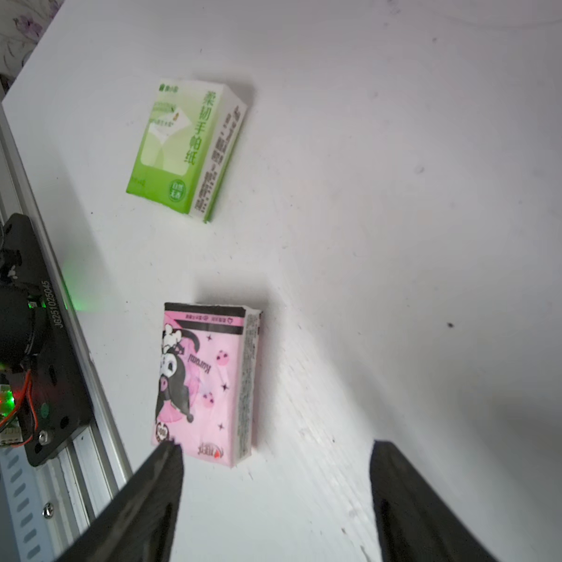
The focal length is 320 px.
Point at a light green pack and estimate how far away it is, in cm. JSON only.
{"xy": [182, 146], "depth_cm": 18.0}
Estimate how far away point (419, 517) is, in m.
0.069
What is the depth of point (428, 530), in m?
0.065
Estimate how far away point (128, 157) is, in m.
0.241
